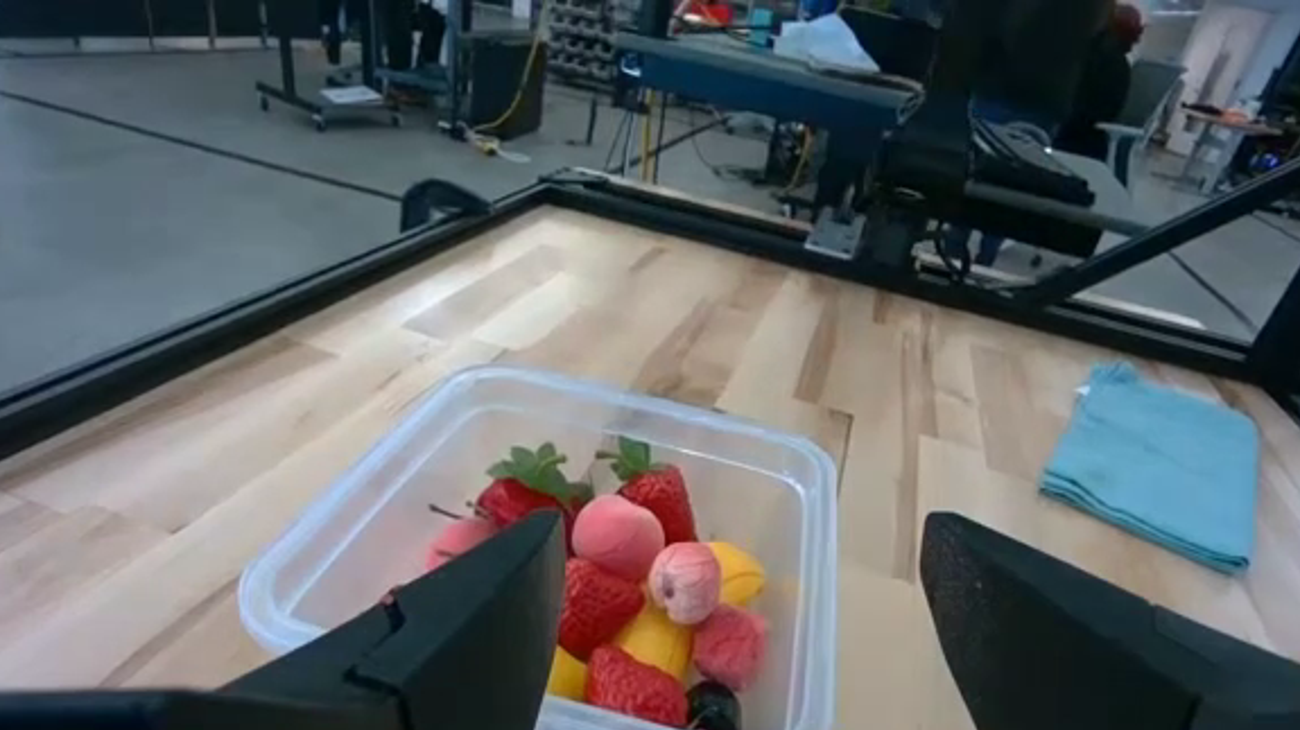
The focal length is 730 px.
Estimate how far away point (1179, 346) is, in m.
0.706
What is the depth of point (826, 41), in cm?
117.2
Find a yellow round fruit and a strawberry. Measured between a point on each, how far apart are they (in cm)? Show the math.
Yellow round fruit: pixel (742, 572), depth ≈ 31.8 cm
Strawberry: pixel (656, 489), depth ≈ 32.1 cm
Offset across the image ≈ 5.2 cm
Depth offset = 32.1 - 31.8 = 0.3 cm
Straight-line distance = √(offset across the image² + depth offset²) = √(5.2² + 0.3²) = 5.2 cm
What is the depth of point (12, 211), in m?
2.581
